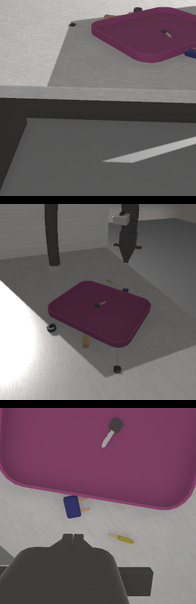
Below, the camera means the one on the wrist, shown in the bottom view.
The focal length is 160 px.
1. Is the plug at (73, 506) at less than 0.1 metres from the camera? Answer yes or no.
no
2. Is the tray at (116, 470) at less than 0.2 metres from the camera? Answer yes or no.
no
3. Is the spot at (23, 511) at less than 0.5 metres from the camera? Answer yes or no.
yes
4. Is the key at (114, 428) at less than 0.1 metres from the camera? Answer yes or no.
no
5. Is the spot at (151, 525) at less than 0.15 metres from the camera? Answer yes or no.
no
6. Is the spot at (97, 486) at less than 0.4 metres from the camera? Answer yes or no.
yes
